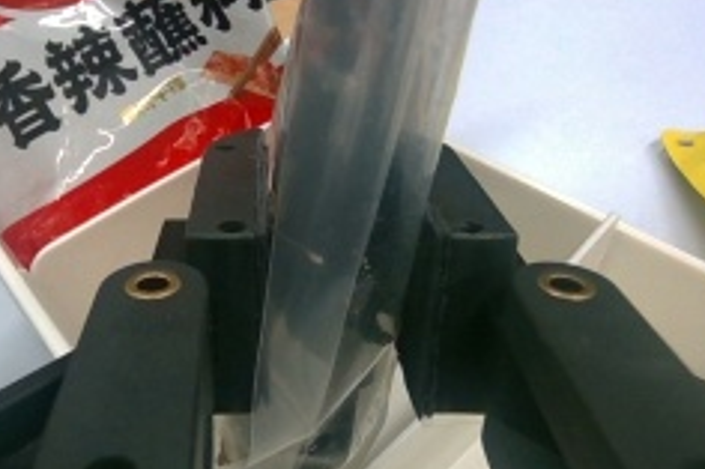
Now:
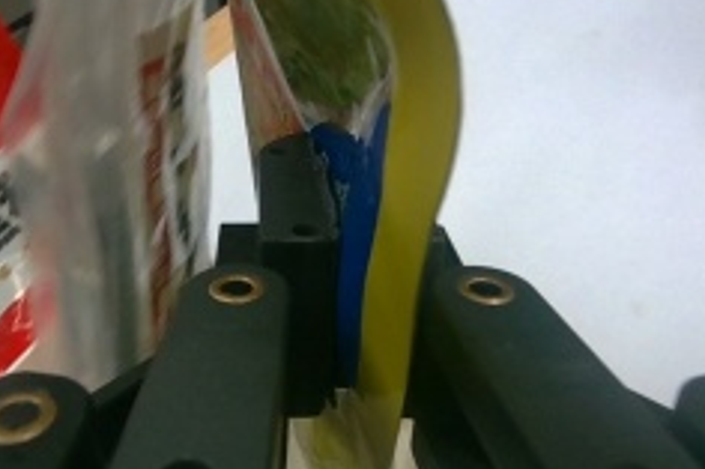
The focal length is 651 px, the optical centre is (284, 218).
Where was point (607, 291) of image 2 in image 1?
out of view
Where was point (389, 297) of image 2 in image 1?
moved
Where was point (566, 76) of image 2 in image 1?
out of view
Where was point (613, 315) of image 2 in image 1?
out of view
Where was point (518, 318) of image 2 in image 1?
on the gripper
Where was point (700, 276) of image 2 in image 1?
out of view
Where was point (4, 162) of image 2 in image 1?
out of view
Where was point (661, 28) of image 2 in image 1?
out of view
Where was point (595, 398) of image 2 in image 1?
on the gripper
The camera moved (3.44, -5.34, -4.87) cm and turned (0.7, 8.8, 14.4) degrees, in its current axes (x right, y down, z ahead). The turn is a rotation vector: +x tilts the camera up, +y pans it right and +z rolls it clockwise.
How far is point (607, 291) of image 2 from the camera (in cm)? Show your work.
Match in image 1: out of view, so can't triangulate
Estimated depth ≈ 29.9 cm
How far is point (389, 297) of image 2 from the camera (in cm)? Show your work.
Match in image 1: it moved, so can't triangulate
Estimated depth ≈ 7.8 cm
